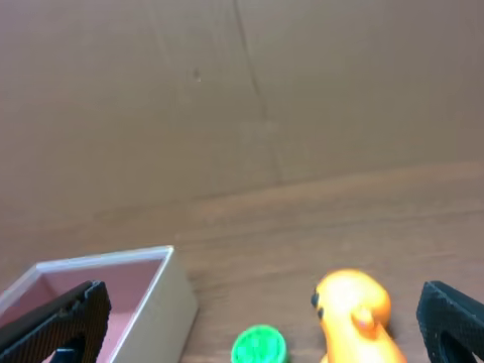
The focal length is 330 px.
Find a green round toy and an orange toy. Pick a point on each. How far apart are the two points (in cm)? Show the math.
Green round toy: pixel (258, 346), depth ≈ 30.5 cm
Orange toy: pixel (350, 298), depth ≈ 28.8 cm
Gap in the image plane ≈ 9.6 cm
Depth gap = 30.5 - 28.8 = 1.7 cm
Total distance = √(gap in the image plane² + depth gap²) = √(9.6² + 1.7²) = 9.7 cm
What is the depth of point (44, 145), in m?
0.704
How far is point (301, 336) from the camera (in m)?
0.329
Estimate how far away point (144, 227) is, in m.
0.635
